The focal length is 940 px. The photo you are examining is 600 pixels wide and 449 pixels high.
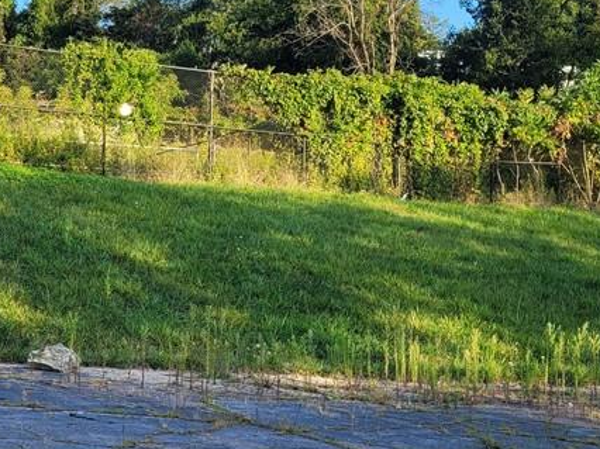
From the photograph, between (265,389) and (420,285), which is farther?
(420,285)

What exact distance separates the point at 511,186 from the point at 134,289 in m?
12.3

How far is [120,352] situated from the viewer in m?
7.37

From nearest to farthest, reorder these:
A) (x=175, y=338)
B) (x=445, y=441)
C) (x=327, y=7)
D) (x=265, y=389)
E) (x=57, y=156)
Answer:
(x=445, y=441) → (x=265, y=389) → (x=175, y=338) → (x=57, y=156) → (x=327, y=7)

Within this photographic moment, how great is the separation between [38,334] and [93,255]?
2.63 meters

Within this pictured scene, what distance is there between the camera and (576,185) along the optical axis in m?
19.8

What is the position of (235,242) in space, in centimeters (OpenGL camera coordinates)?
(-79, -22, -1147)

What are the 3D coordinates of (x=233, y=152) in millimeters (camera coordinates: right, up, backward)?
(-1307, 1392, -18138)

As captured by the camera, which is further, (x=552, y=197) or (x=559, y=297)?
(x=552, y=197)

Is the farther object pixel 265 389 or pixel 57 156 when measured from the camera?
pixel 57 156

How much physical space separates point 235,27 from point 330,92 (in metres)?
26.7

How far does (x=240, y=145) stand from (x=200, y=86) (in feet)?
4.64

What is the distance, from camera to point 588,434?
5.69 m

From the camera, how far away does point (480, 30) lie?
45.1 metres

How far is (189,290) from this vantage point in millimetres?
9555

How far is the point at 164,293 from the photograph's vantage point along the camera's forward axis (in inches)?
370

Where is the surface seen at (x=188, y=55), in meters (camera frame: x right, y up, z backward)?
(-5.67, 8.54, -46.99)

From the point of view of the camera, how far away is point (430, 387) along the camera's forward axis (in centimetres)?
692

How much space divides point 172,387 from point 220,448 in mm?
1694

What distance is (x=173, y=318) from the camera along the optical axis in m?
8.62

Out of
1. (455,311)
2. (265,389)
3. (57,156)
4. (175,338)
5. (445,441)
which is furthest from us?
(57,156)

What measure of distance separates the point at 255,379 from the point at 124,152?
1088 cm

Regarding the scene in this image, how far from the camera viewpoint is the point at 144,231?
452 inches
